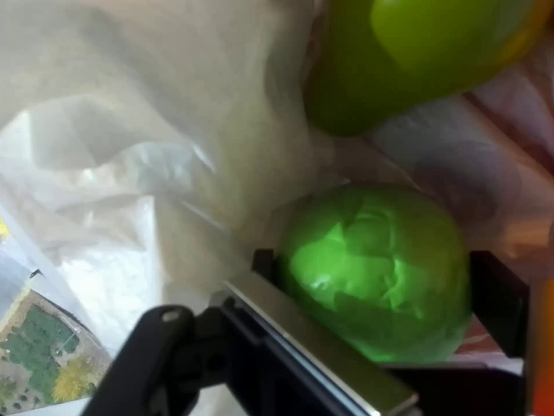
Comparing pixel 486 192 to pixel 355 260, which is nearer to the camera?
pixel 355 260

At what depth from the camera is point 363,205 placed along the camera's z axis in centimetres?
13.2

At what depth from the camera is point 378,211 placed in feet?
0.428

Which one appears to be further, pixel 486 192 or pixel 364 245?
pixel 486 192

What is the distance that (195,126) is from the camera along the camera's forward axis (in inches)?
4.38

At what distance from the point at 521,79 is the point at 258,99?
101 mm

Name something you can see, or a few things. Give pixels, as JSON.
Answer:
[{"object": "bag", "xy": [119, 174]}]

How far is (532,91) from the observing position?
153 millimetres

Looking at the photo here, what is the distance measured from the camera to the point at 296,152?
14.5 cm

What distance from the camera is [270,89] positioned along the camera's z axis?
126mm

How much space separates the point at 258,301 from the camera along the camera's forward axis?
112 mm

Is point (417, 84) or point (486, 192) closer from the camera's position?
point (417, 84)

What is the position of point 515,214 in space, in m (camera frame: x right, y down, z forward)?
(0.096, 0.002, 0.167)

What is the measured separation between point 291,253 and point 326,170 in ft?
0.151

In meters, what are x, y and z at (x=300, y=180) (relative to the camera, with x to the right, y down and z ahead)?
(0.009, -0.010, 0.153)

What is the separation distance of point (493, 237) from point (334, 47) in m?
0.107

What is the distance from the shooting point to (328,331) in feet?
0.309

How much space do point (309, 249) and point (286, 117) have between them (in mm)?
43
